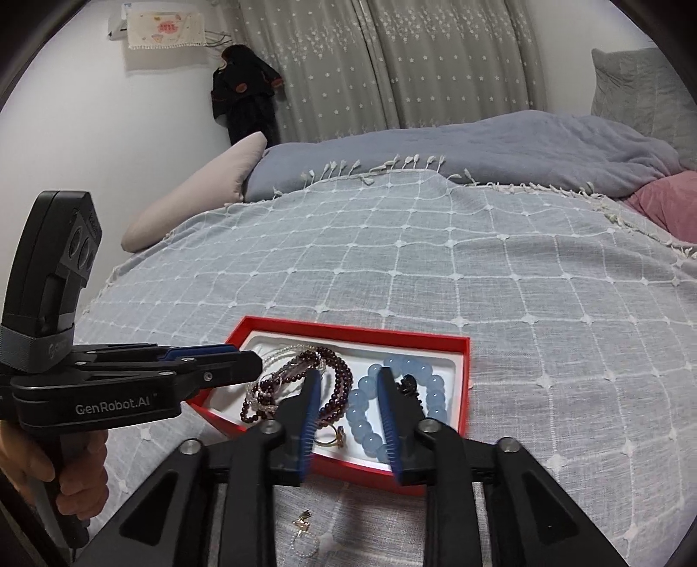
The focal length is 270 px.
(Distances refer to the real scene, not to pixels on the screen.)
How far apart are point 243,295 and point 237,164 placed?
0.675 metres

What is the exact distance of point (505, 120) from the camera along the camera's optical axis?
0.759 m

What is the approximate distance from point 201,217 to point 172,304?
1.419 feet

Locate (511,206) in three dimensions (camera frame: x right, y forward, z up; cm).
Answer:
(28.5, 39.0, 17.8)

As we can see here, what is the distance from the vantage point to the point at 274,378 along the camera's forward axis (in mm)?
181

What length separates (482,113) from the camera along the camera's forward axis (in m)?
1.472

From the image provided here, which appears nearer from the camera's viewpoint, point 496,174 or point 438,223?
point 438,223

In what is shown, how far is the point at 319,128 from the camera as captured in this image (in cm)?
187.4

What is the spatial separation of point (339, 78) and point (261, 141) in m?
1.340

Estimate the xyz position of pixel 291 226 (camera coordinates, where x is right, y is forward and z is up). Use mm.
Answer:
(-115, 507, 159)

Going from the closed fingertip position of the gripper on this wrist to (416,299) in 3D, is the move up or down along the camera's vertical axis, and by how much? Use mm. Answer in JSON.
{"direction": "up", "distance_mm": 45}

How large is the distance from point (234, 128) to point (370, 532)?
8.307 ft

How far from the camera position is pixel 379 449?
5.14 inches

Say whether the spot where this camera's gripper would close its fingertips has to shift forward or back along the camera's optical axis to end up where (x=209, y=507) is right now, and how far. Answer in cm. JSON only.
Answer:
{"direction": "back", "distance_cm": 7.8}

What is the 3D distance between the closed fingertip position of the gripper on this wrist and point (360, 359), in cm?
5.4

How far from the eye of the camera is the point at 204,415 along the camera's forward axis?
15.7cm

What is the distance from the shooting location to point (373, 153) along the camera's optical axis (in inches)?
24.14

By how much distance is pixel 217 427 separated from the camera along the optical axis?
173 mm

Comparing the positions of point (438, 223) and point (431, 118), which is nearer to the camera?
point (438, 223)

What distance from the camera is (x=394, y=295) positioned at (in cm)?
28.4

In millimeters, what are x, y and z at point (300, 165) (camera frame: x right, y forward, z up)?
(-146, 703, 418)

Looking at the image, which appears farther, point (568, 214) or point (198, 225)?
point (198, 225)

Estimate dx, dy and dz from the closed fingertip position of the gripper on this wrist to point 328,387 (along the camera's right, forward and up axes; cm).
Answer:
(-1.6, 4.4, -1.7)

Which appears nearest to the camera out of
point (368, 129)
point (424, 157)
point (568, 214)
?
point (568, 214)

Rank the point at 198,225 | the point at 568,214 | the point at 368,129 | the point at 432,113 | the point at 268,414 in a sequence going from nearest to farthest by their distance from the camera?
the point at 268,414
the point at 568,214
the point at 198,225
the point at 432,113
the point at 368,129

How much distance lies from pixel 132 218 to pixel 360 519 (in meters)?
1.805

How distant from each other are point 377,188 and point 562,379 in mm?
534
